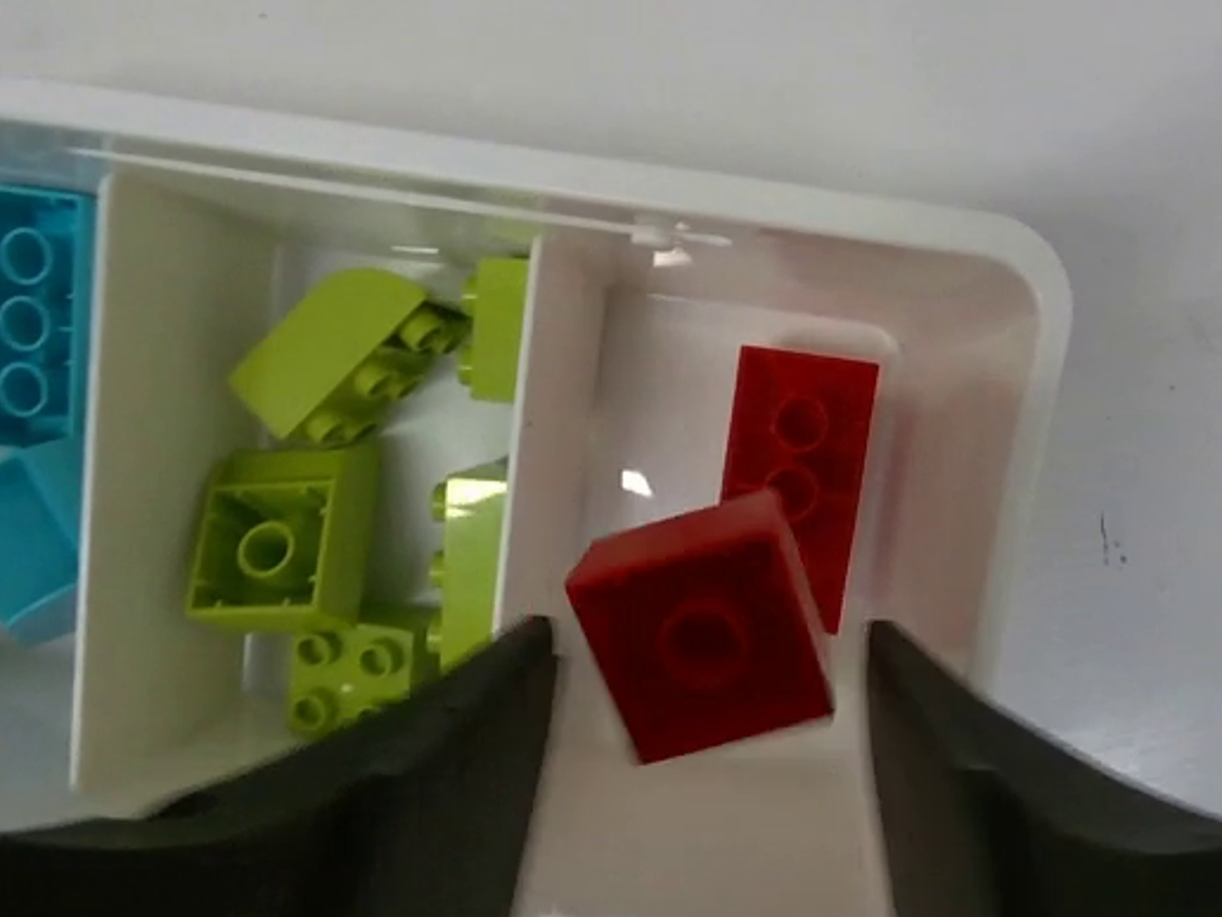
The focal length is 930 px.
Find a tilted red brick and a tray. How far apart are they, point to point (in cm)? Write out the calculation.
Tilted red brick: at (699, 624), depth: about 14.6 cm
Tray: at (1043, 387), depth: about 14.3 cm
Difference in the image plane: about 6.5 cm
Depth difference = 14.6 - 14.3 = 0.3 cm
Total distance = sqrt(difference in the image plane^2 + depth difference^2) = sqrt(6.5^2 + 0.3^2) = 6.5 cm
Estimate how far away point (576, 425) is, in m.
0.22
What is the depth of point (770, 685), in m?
0.14
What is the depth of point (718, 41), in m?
0.23
